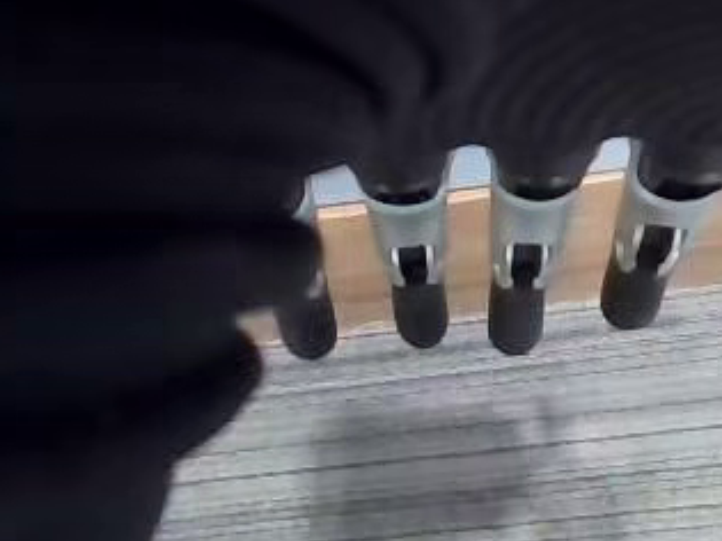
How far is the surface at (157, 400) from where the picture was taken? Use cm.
6.7
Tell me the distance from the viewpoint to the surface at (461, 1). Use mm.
80
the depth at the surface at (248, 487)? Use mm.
597
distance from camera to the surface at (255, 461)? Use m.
0.605
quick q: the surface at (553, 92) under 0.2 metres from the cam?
Yes
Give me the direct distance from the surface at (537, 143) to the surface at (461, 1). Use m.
0.038
